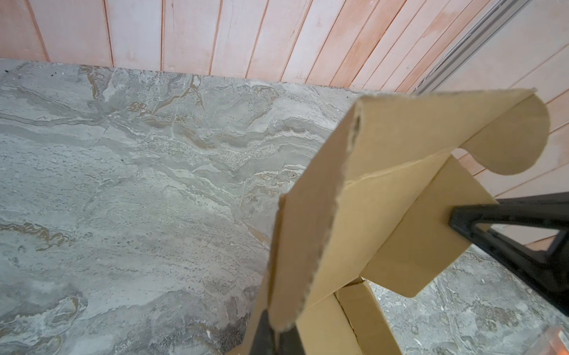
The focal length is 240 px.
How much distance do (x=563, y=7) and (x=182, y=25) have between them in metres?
0.724

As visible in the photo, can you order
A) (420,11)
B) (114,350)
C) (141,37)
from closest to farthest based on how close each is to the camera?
(114,350)
(141,37)
(420,11)

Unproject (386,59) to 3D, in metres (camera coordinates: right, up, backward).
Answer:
(0.235, 0.255, -0.571)

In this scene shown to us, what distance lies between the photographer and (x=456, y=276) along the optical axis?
0.418 metres

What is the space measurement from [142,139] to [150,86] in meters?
0.092

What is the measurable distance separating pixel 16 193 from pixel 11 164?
0.107ft

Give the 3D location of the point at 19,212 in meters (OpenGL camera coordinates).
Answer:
(-0.246, -0.030, -0.213)

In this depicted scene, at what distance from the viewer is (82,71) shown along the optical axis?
12.34 inches

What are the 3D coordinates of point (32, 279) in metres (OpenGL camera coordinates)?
(-0.215, -0.081, -0.195)

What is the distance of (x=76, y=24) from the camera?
0.285m

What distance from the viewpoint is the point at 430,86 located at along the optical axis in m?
0.700

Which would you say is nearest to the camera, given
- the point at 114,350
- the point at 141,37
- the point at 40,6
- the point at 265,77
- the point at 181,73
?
the point at 114,350

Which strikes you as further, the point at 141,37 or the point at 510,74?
the point at 510,74

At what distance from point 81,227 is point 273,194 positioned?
0.217 meters

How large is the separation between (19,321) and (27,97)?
22.7cm

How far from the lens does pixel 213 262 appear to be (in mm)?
263

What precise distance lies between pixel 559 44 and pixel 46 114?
0.885m

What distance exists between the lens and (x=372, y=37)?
0.501 meters

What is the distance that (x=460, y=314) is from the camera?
0.379 m

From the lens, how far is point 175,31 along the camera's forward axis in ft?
1.113

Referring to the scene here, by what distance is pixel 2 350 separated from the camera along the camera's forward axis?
6.69 inches

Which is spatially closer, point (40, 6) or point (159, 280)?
point (159, 280)
